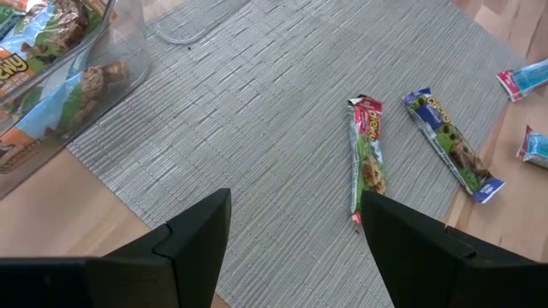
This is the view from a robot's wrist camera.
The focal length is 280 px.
To line the gripper up with the red-ended tan-green bar located at (368, 154), it needs to move 8.6 centimeters right.
The blue-ended green bar located at (449, 141) sits 28.5 centimeters from the gripper's fingertips.
The estimated depth of the red-ended tan-green bar located at (368, 154) from the camera is 28.9 centimeters.
